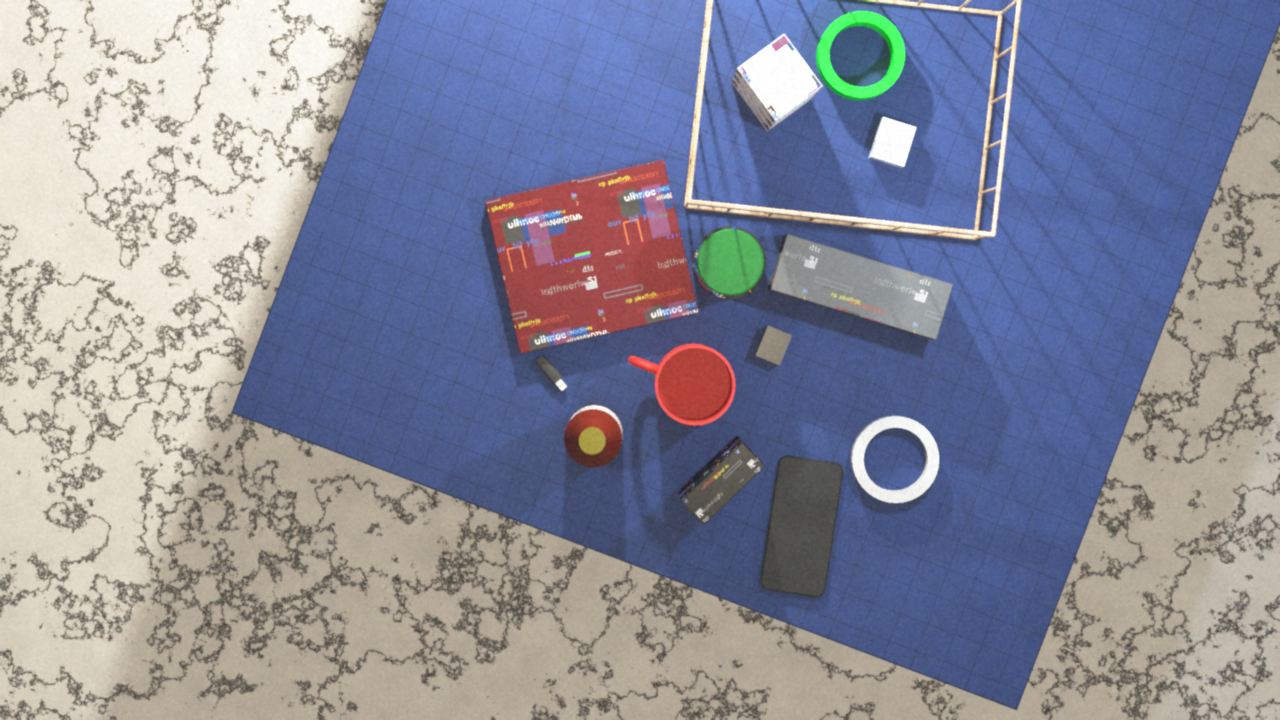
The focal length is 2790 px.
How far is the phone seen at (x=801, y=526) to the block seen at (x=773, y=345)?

0.22 m

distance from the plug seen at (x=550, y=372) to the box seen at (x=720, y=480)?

0.28 m

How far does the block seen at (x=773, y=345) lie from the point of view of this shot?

3.28 m

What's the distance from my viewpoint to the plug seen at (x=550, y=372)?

3.29 m

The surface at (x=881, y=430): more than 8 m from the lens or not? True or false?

False

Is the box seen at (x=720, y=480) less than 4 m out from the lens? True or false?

True

